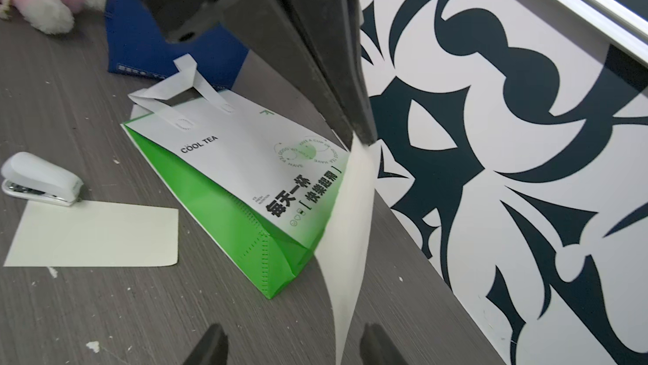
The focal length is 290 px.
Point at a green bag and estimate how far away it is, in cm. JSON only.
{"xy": [244, 159], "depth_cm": 36.3}
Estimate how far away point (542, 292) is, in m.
0.473
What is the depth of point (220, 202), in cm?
35.1
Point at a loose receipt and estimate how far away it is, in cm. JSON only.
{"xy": [94, 238], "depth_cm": 29.5}
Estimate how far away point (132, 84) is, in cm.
44.5
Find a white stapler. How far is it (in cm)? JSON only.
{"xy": [42, 180], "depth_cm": 27.4}
